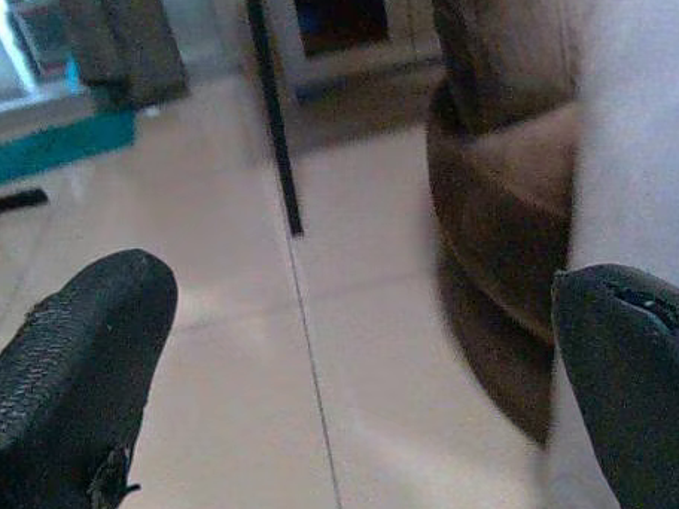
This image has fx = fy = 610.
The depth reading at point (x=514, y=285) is 0.58 m.
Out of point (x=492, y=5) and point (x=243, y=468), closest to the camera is point (x=492, y=5).
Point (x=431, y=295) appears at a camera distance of 0.93 m.
